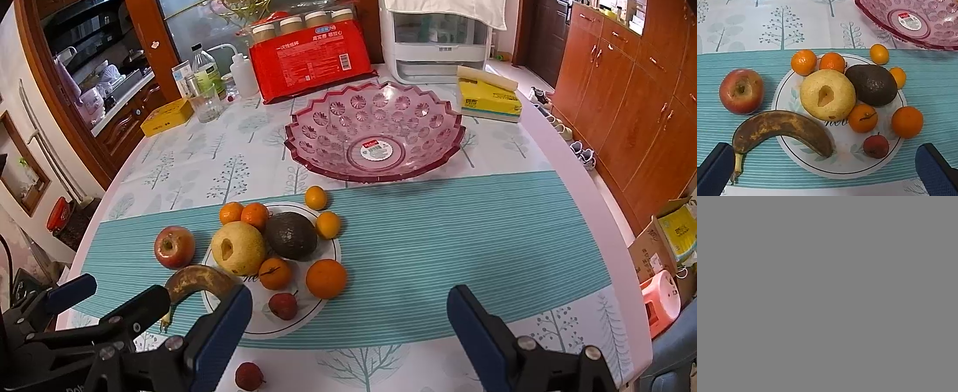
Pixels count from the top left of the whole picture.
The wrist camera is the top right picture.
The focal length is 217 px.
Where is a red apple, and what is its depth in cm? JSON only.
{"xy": [742, 91], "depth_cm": 27.5}
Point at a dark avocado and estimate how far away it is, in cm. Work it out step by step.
Position in the image: (872, 85)
Edges: (863, 64), (884, 105)
Size in pixels = √((884 − 863)² + (105 − 64)²) = 46 px
Real size ≈ 6.6 cm
Distance from the camera = focal length × real size / size in pixels = 217 × 6.6 / 46 = 31.1 cm
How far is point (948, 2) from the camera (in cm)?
41.5
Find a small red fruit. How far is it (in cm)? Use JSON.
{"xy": [876, 146], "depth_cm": 26.0}
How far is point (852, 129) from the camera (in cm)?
28.5
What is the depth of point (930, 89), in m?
0.339
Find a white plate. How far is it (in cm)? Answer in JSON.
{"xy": [849, 169], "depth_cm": 26.7}
